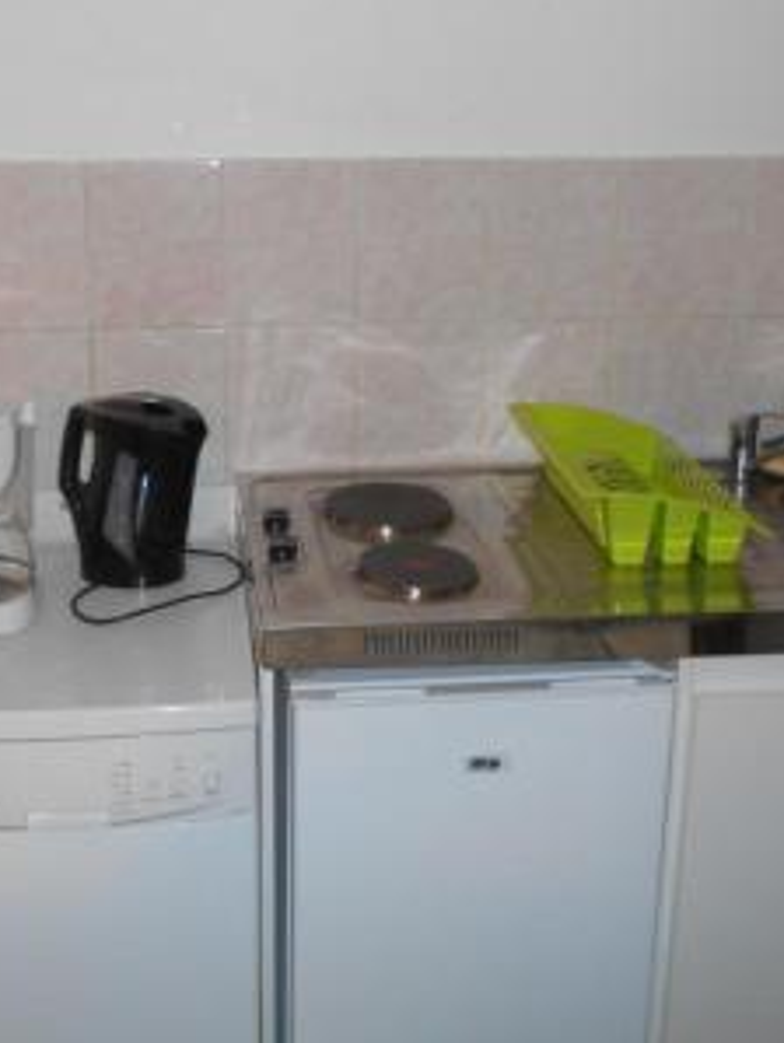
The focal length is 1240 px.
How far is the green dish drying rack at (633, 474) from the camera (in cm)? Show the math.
Edge pixels: (544, 402), (711, 567)
Actual span ≈ 33.0 cm
Apparent span = √((711 - 544)² + (567 - 402)²) = 235 px
Depth = focal length × actual span / apparent span = 1240 × 33.0 / 235 = 174.1 cm
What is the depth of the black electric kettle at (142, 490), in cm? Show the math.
Edge pixels: (132, 391), (132, 589)
Actual span ≈ 27.7 cm
Apparent span = 589 - 391 = 198 px
Depth = focal length × actual span / apparent span = 1240 × 27.7 / 198 = 173.5 cm
